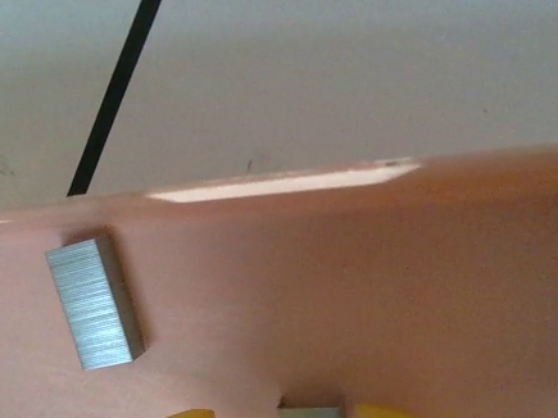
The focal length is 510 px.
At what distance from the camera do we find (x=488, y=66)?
0.290 ft

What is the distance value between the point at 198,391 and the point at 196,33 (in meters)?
0.072

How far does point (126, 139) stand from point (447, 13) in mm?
64

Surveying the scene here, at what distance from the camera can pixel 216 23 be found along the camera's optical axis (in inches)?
3.81

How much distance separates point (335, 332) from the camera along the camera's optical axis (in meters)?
0.098

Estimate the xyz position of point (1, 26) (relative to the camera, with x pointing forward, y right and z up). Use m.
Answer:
(0.105, -0.057, 0.037)

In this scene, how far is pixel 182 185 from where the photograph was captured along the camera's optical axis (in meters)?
0.102

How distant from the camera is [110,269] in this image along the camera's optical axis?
0.335 feet

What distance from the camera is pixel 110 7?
0.100 m

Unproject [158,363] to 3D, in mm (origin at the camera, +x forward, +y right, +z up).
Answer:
(105, -26, -33)

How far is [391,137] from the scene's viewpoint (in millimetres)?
93

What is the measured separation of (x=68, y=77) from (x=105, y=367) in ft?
0.201

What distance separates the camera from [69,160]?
0.106 meters

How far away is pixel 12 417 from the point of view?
0.372ft

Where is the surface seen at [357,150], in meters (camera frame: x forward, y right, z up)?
(0.094, 0.014, 0.011)

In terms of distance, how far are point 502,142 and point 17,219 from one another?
96mm

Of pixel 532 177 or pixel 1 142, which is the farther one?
pixel 1 142
